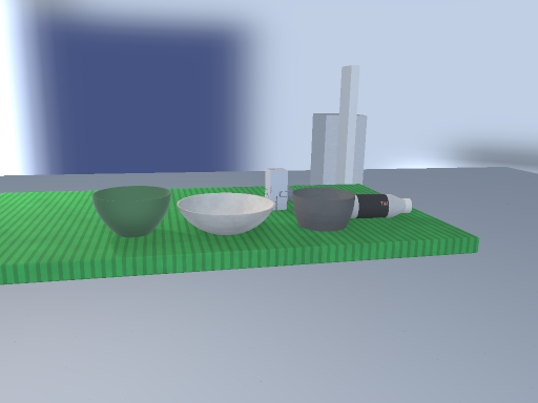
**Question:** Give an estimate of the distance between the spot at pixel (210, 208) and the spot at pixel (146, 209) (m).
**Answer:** about 0.172 m

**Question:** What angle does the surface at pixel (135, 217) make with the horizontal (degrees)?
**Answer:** about 68°

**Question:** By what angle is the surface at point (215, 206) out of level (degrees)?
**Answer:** about 50°

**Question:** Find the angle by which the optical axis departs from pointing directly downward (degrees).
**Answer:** about 77°

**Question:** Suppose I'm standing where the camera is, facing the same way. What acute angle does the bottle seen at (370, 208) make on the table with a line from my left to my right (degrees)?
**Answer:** about 8°

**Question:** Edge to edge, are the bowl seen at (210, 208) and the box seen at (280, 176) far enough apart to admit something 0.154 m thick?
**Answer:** no

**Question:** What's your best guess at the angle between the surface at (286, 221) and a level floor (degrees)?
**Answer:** about 0°

